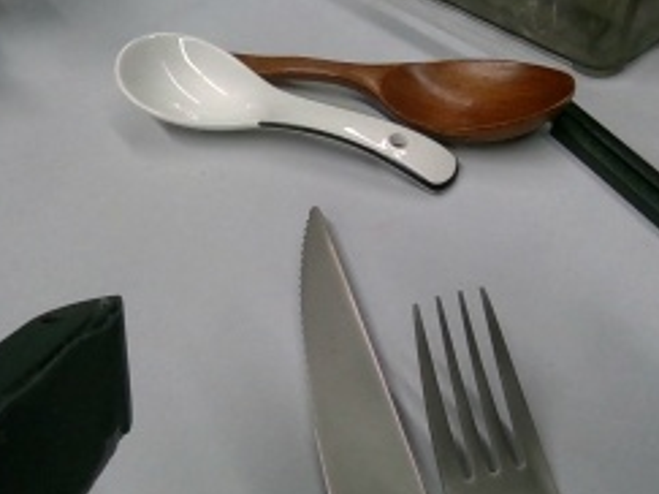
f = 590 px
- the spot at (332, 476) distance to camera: 13.1 centimetres
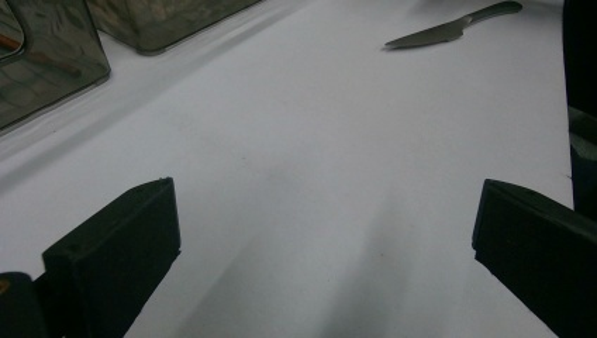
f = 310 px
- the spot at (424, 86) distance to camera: 22.4 centimetres
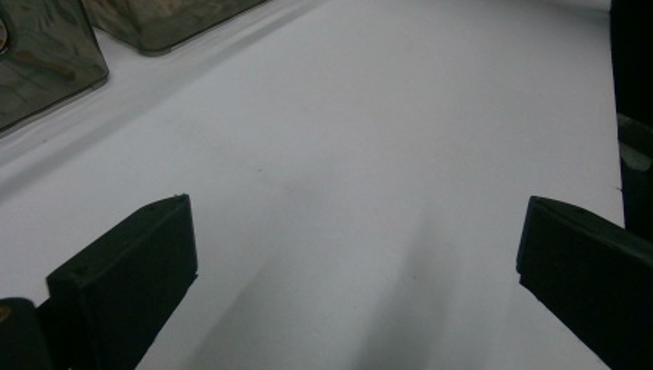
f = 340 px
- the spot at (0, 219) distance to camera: 12.2 centimetres
